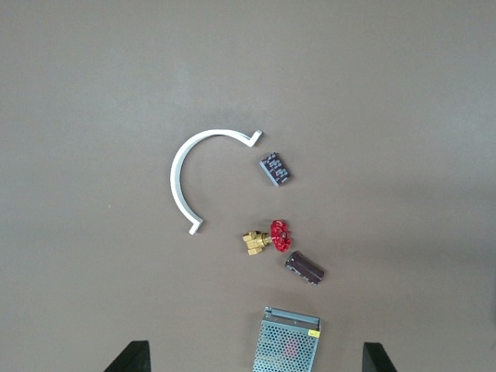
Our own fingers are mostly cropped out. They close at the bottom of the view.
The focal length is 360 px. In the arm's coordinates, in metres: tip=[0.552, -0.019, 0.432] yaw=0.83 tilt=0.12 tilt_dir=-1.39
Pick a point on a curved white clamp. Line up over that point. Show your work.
Curved white clamp: at (250, 141)
Going straight down, the gripper lands at: (291, 215)
Error right in the picture ≈ -0.060 m
Error up in the picture ≈ 0.120 m
Picture right, in the arm's axes = (cos(yaw), sin(yaw)) = (cos(0.83), sin(0.83)) = (0.675, 0.738)
Picture up, in the arm's axes = (-sin(yaw), cos(yaw)) = (-0.738, 0.675)
Move = error right · picture right + error up · picture up = -0.060 · (0.675, 0.738) + 0.120 · (-0.738, 0.675) = (-0.129, 0.037) m
New position = tip + move = (0.552, -0.019) + (-0.129, 0.037) = (0.423, 0.018) m
Distance to move = √((-0.129)² + 0.037²) = 0.134 m
Already lined up (within 0.02 m)? 0.134 ≥ 0.02, so no
